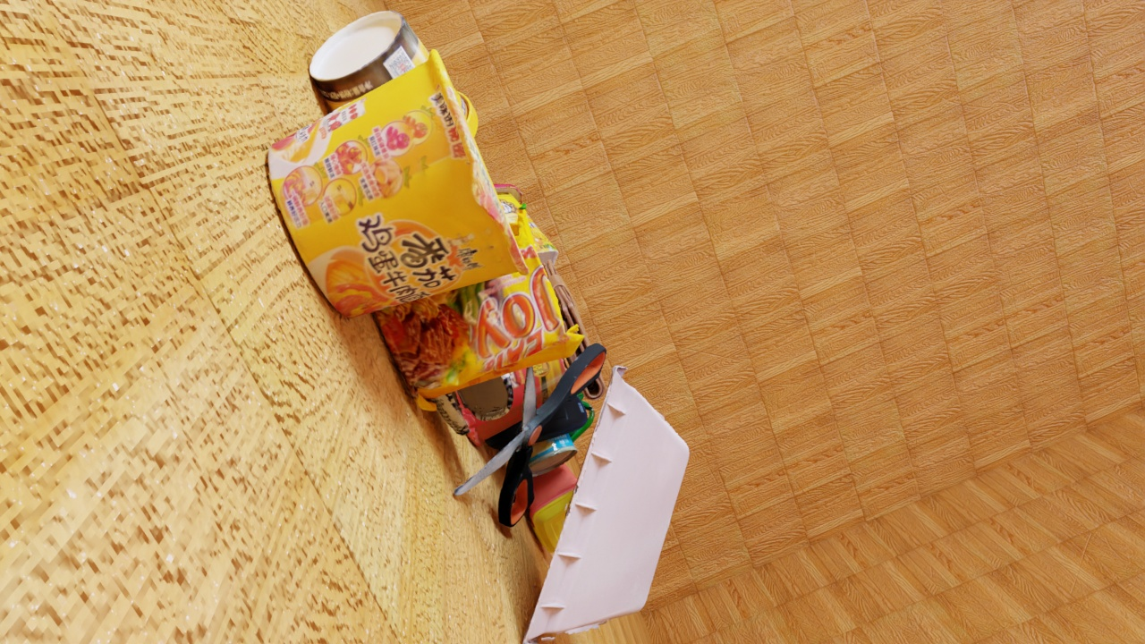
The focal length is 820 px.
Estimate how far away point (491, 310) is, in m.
0.54
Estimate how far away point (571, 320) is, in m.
0.81
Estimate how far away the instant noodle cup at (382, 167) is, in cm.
47.7
